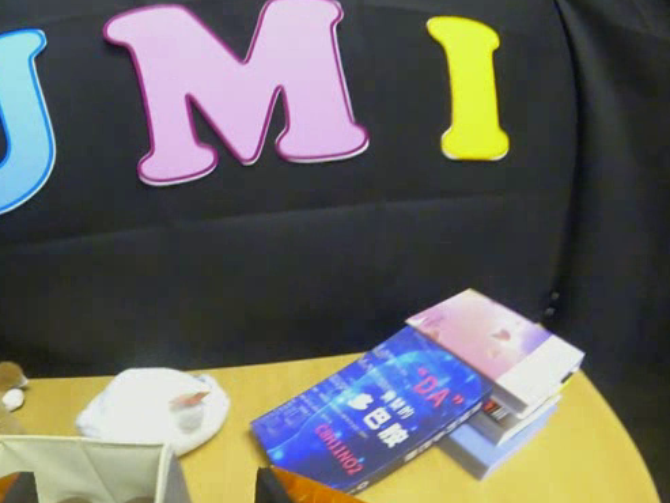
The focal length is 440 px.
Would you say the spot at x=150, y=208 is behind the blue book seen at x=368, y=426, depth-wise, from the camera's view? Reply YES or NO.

YES

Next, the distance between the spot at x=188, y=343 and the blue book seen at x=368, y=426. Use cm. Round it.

39

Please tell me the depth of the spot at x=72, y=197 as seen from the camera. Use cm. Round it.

58

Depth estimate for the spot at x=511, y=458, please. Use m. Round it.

0.50

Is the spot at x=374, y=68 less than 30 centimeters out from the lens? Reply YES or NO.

NO

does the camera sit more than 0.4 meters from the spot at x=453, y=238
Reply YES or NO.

YES

